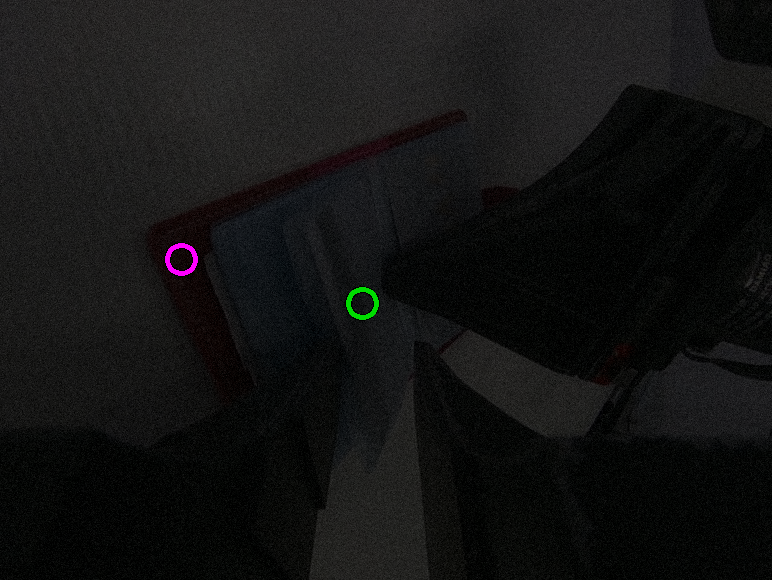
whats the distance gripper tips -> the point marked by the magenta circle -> Roughly 6.1cm.
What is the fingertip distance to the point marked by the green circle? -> Roughly 2.2cm.
